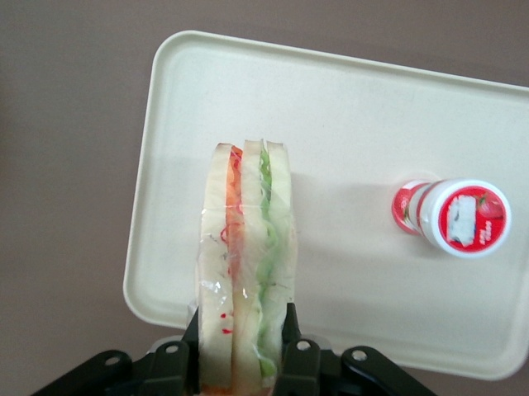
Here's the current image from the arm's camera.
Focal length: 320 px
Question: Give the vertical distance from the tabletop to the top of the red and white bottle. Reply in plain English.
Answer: Its top is 3.3 inches up.

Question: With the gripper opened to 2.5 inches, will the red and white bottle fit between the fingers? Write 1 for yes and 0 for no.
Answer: 1

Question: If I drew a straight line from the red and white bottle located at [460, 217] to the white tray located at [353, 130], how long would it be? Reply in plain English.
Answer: approx 4.5 inches

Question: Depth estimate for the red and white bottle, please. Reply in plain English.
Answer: Depth: 8.3 inches.

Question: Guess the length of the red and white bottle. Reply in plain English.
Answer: It's 3.3 inches long.

